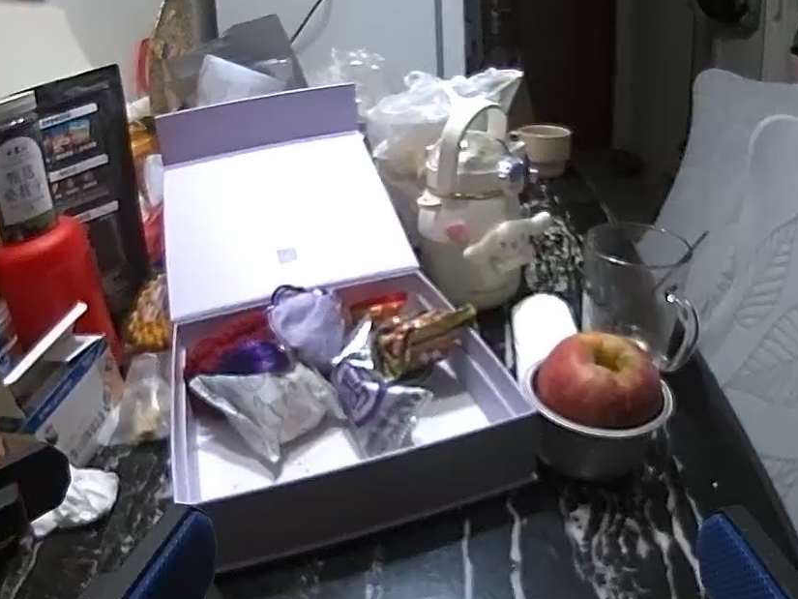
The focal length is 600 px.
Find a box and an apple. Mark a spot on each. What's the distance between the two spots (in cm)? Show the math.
Box: at (59, 396), depth ~ 36.2 cm
Apple: at (596, 377), depth ~ 34.3 cm
Offset across the image ~ 37.0 cm
Depth offset = 36.2 - 34.3 = 1.9 cm
Distance = sqrt(offset across the image**2 + depth offset**2) = sqrt(37.0**2 + 1.9**2) = 37.0 cm
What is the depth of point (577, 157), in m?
3.793
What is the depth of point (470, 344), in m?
0.441
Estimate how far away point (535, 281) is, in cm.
63.0
